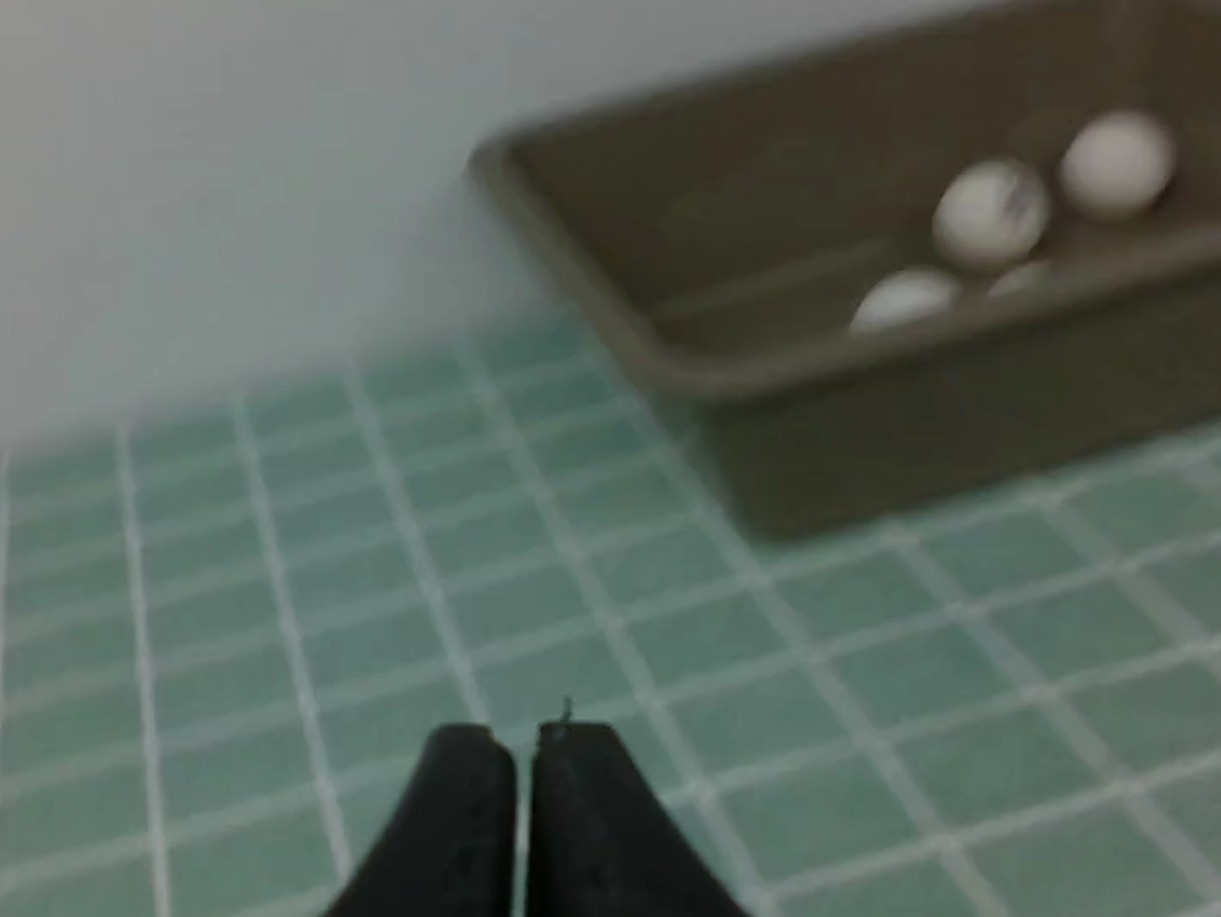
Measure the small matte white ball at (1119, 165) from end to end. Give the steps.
Physical size ≈ 4.0 cm
Opposite edges: (1083, 130), (1155, 201)
Apparent size = √((1155 - 1083)² + (201 - 130)²) = 101 px
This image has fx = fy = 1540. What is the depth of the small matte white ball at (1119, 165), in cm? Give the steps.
Depth = focal length · physical size / apparent size = 1540 · 4.0 / 101 = 61.0 cm
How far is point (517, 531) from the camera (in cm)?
53.9
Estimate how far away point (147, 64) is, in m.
0.569
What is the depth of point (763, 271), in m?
0.639
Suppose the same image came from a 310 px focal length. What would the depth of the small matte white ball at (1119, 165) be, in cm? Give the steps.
Depth = focal length · physical size / apparent size = 310 · 4.0 / 101 = 12.3 cm
